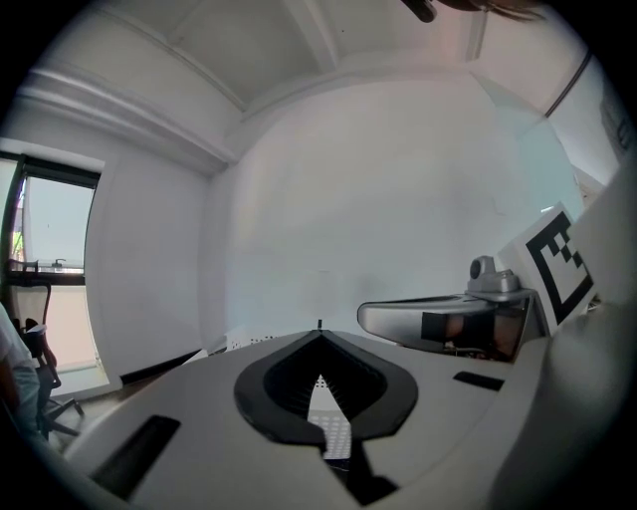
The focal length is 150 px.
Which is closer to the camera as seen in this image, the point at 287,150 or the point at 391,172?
the point at 391,172

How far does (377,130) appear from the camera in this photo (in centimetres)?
71.2

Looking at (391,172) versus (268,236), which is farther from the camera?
(268,236)

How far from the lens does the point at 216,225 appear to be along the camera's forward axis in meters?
1.170

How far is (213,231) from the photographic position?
118.2 centimetres

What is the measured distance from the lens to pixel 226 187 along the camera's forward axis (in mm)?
1159

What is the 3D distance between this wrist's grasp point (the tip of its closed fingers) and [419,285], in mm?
689

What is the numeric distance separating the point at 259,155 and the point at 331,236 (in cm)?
92.7

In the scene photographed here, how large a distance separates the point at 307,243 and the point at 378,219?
0.402 metres

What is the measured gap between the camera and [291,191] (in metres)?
0.898

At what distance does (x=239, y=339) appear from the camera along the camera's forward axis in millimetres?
384

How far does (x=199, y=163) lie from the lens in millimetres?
1046

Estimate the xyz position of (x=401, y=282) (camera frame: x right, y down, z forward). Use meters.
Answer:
(0.386, 0.129, 0.648)

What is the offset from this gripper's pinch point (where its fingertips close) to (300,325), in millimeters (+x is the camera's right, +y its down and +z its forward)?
(-119, 355, 713)

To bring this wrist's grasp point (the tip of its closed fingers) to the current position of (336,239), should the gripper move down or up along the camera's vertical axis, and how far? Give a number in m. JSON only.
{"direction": "up", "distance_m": 0.134}

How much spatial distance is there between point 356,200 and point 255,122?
1366mm

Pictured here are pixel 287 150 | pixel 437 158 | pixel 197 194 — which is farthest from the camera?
pixel 197 194

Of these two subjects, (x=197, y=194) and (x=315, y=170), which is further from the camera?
(x=197, y=194)

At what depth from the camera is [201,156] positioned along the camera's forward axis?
38.58 inches

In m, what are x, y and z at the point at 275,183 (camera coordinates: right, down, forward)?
(-0.301, -0.488, 0.951)

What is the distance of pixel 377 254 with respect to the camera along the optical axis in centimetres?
69.6

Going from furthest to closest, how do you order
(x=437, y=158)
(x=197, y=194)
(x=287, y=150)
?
(x=197, y=194) > (x=287, y=150) > (x=437, y=158)

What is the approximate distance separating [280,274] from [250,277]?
260 millimetres

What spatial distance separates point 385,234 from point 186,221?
1647 millimetres

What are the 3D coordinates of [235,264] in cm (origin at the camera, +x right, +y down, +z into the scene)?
(-63.1, 7.2, 104.6)

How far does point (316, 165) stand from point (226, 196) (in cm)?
84.8

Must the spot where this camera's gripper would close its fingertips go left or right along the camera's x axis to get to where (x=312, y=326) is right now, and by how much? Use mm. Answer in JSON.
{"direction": "left", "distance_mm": 48}
